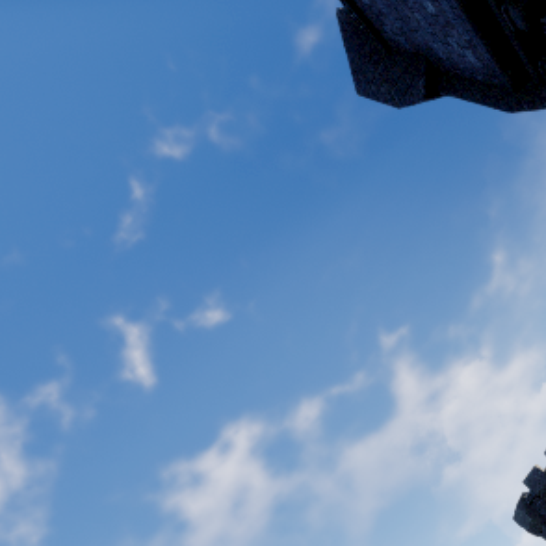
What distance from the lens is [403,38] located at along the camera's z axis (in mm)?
9123

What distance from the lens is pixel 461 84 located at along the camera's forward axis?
29.4 ft

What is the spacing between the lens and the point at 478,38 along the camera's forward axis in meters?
7.47

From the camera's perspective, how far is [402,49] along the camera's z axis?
9.53 meters

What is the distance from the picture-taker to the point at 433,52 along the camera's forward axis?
8875mm

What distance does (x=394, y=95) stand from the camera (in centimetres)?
999

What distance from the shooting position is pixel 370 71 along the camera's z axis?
1037 cm
